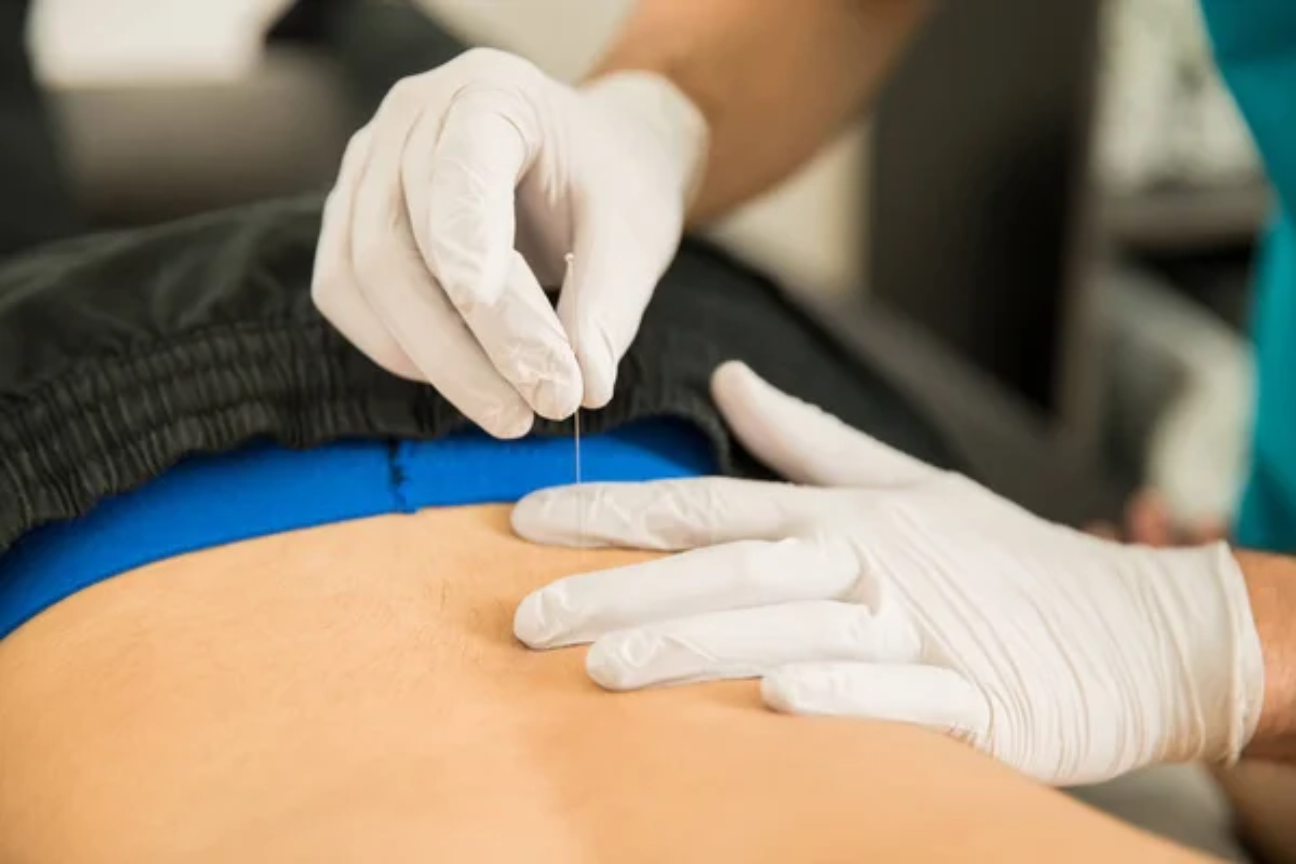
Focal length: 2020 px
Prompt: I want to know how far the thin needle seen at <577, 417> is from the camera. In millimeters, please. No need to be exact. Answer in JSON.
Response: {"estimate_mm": 552}

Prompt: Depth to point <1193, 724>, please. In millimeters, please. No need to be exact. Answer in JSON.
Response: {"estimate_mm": 534}

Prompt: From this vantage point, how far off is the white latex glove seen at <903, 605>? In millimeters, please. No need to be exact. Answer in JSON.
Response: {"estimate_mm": 522}

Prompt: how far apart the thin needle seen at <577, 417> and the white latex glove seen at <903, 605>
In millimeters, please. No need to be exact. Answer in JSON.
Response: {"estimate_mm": 103}

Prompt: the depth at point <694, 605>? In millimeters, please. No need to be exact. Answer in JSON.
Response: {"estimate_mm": 512}

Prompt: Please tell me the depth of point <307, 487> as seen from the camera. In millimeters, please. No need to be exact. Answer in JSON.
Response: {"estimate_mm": 545}

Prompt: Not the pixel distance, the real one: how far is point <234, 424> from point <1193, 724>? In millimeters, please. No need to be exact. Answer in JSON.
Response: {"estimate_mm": 266}

